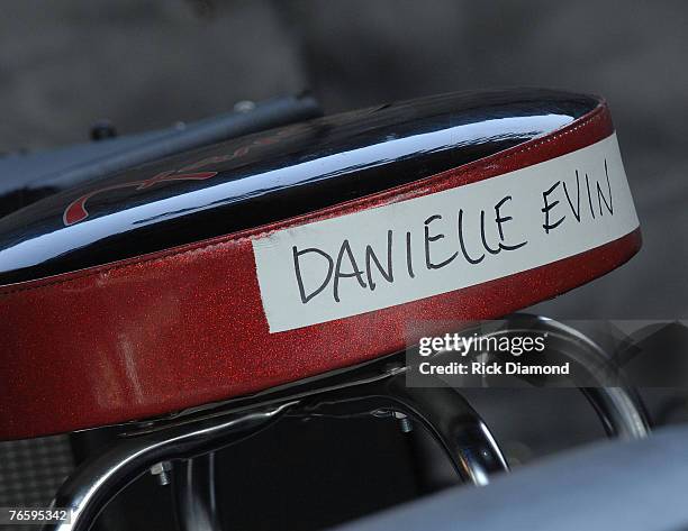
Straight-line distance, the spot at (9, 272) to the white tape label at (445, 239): 26 centimeters.
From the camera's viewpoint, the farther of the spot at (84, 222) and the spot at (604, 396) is the spot at (604, 396).
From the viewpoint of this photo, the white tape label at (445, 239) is 97 centimeters away.
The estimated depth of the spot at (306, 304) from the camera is 96 centimeters.
